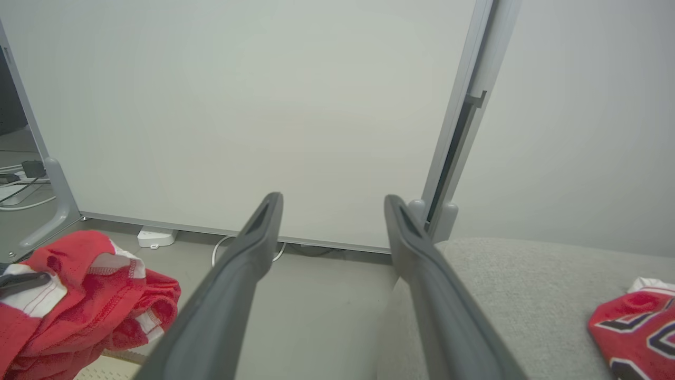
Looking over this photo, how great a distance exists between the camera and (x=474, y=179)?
59.1cm

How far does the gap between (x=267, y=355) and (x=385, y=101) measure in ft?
1.872

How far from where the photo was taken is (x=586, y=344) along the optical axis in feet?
0.638

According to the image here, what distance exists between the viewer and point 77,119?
591 mm

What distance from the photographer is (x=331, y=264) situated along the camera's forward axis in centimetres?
74.5

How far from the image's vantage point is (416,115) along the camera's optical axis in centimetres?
53.3

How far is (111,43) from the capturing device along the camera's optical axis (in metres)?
0.507

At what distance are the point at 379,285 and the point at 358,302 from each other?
0.277 ft

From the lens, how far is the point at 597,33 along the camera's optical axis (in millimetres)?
430

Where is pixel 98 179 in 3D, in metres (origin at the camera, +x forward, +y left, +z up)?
(0.669, 0.628, 0.024)

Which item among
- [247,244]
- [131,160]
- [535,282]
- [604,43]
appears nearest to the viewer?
[247,244]

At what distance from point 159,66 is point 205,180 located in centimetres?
26.7

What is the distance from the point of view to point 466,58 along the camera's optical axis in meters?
0.476

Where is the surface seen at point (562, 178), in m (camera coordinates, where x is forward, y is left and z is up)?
(0.566, -0.522, 0.024)

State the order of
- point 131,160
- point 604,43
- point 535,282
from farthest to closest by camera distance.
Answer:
point 131,160 > point 604,43 > point 535,282

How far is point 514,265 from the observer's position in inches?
11.30

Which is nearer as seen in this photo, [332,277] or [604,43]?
[604,43]

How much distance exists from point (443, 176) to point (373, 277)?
0.334 meters

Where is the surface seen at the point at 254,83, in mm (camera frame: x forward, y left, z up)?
(527, 164, 217)

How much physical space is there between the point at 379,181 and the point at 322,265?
30.5cm

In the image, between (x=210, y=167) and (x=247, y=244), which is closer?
(x=247, y=244)

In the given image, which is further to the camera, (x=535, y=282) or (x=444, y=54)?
(x=444, y=54)

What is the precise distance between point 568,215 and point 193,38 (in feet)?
3.059
